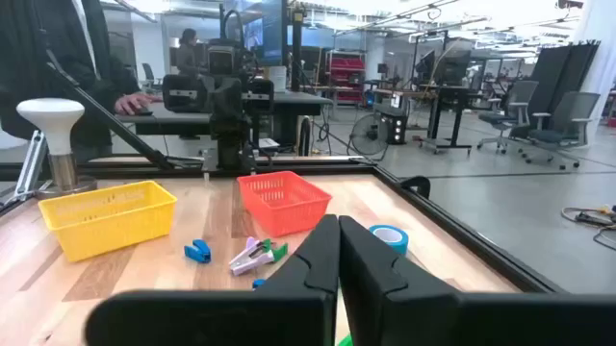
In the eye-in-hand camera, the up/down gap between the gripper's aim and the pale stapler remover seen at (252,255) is 7.5 inches down.
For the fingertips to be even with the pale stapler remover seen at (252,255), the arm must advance 10.0 inches.
